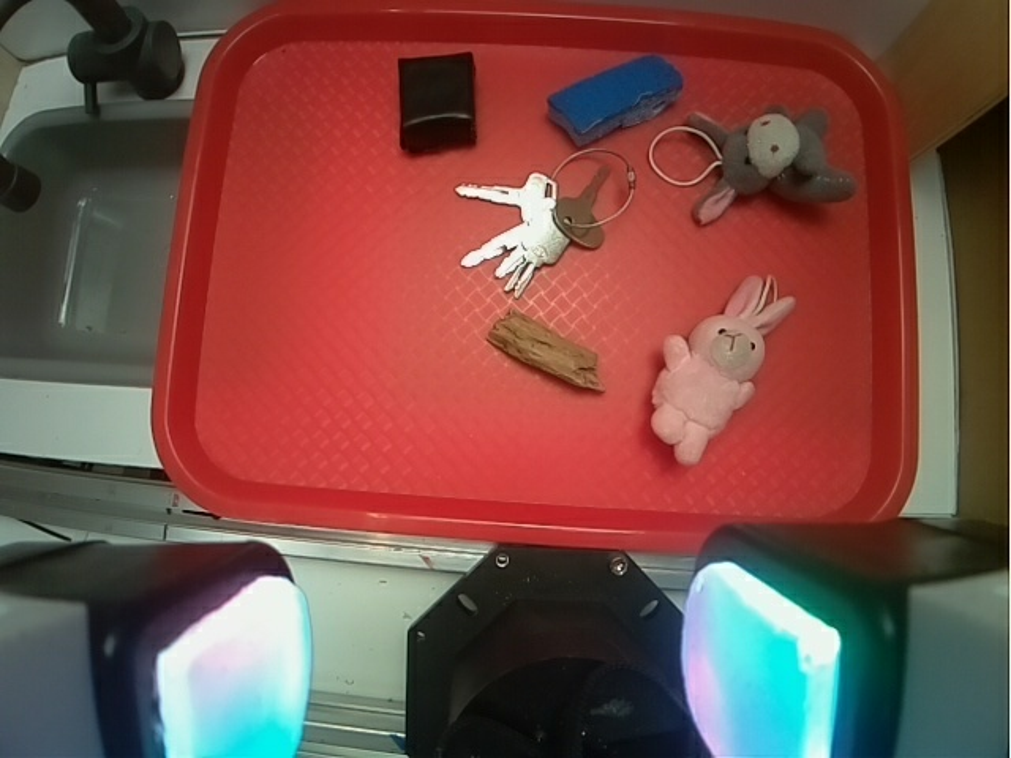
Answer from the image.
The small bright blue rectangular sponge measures 0.034 m across.
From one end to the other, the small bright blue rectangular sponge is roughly 0.074 m.
